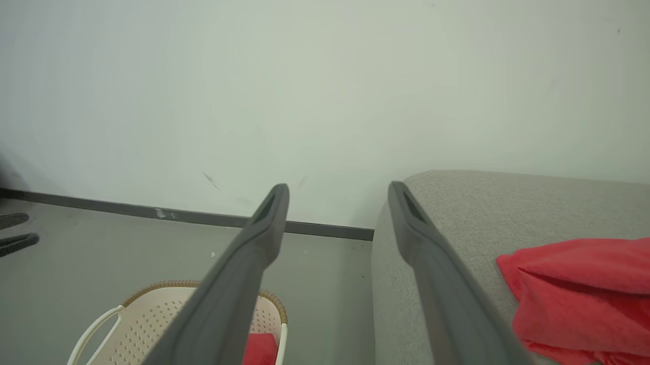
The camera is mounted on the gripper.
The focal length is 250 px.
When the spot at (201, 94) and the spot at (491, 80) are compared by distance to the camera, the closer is the spot at (491, 80).
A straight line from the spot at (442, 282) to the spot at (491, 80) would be 50.9 centimeters long.
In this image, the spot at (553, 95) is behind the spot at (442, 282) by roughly 37.9 centimeters.
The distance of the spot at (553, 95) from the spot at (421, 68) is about 24.4 centimeters.
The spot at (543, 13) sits 38.0 centimeters from the camera.
